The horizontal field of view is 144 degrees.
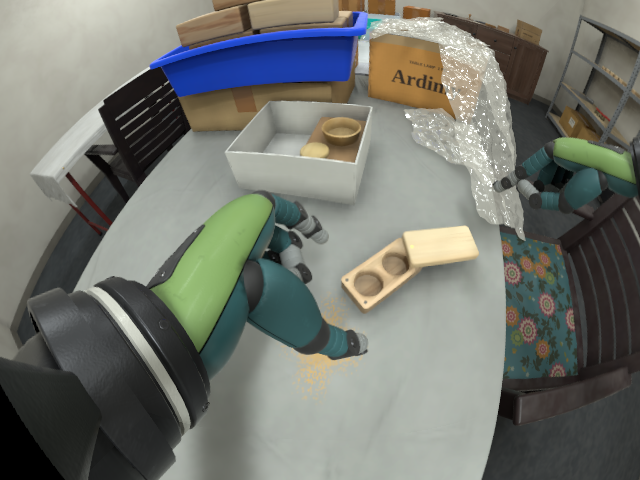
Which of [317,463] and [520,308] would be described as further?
[520,308]

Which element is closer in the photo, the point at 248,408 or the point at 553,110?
the point at 248,408

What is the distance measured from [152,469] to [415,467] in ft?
0.910

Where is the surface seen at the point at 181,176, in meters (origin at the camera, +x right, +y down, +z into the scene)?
(-0.285, -0.131, 0.461)

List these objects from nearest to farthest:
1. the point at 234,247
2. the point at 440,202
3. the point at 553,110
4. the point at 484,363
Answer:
1. the point at 234,247
2. the point at 484,363
3. the point at 440,202
4. the point at 553,110

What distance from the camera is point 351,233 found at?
0.352m

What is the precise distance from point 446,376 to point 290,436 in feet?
0.605

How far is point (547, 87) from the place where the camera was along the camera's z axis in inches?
80.84

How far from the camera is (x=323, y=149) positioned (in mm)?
361

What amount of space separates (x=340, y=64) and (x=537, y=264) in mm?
791

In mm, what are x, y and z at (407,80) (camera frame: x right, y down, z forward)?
(207, -378, 497)

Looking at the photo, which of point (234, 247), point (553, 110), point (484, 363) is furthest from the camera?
point (553, 110)

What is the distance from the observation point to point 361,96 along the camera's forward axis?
1.930 feet

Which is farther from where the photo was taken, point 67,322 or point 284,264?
point 284,264

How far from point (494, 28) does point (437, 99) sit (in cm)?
278.0

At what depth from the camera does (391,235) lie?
346mm

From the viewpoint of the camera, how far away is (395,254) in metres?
0.315

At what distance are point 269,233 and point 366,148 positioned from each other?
0.341 m

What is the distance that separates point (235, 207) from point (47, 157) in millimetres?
1736

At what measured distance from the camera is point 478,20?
1840 millimetres

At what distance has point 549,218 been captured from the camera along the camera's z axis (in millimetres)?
1202

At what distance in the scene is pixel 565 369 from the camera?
0.409m

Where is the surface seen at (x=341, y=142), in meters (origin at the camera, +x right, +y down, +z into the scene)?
(0.032, -0.147, 0.363)
